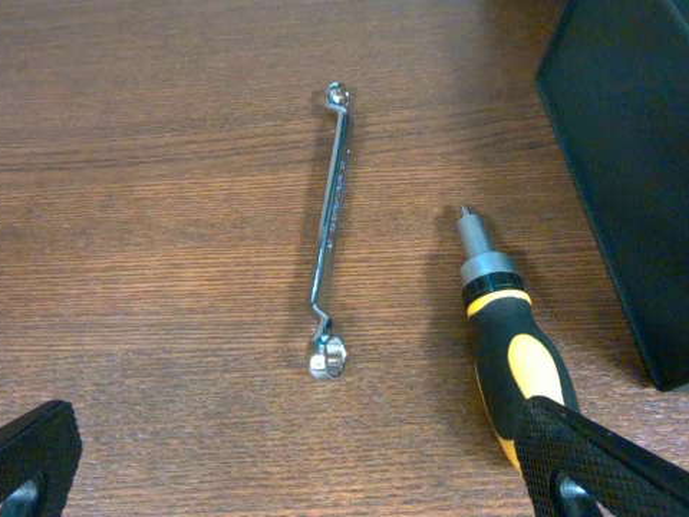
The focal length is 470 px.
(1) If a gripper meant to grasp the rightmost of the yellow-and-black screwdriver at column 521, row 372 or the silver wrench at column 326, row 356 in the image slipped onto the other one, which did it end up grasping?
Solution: the silver wrench
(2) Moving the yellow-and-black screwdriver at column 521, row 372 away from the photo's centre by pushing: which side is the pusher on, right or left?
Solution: left
